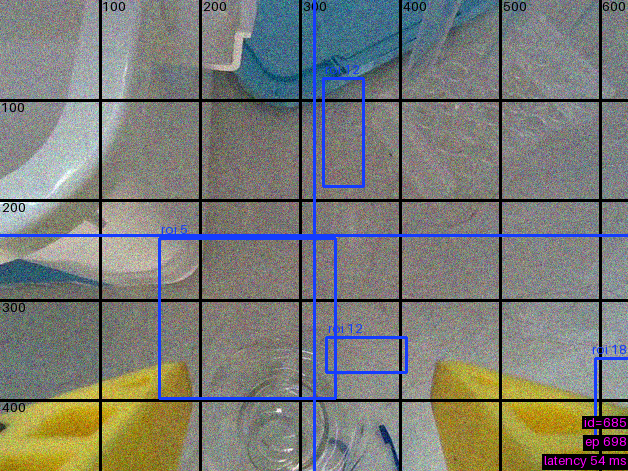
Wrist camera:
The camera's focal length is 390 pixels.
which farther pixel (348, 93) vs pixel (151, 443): pixel (348, 93)
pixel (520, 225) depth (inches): 10.0
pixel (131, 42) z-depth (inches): 3.4
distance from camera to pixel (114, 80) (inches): 3.2
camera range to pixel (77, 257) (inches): 5.5
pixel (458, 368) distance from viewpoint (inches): 3.3
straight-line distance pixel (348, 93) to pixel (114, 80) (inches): 8.9
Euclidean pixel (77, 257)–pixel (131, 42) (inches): 3.4
